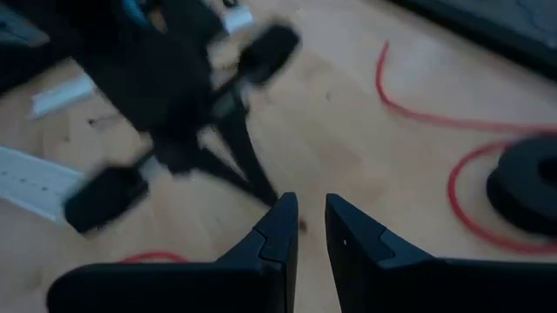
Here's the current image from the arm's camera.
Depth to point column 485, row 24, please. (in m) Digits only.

0.306

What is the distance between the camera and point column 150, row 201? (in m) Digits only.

0.308

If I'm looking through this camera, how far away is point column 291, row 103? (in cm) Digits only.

33.5

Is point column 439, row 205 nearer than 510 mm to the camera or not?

Yep.

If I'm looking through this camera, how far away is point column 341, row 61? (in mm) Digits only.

353

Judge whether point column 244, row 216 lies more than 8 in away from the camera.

Yep.

